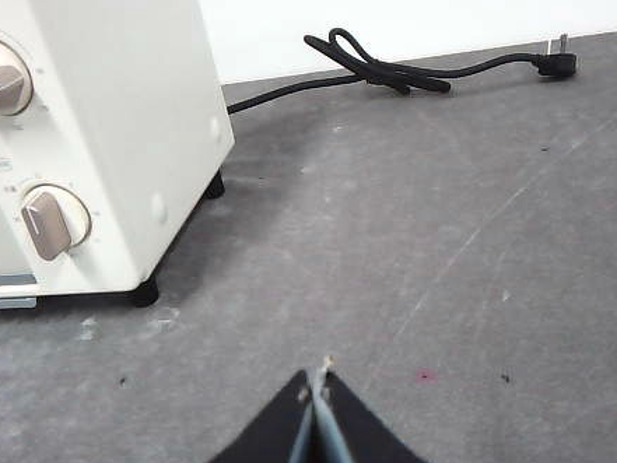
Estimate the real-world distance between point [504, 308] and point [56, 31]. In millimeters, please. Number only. 258
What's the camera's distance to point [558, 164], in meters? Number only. 0.460
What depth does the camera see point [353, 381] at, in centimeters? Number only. 30.3
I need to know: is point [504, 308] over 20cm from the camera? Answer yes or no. Yes
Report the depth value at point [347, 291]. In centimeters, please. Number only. 36.9
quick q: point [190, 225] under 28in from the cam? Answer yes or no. Yes
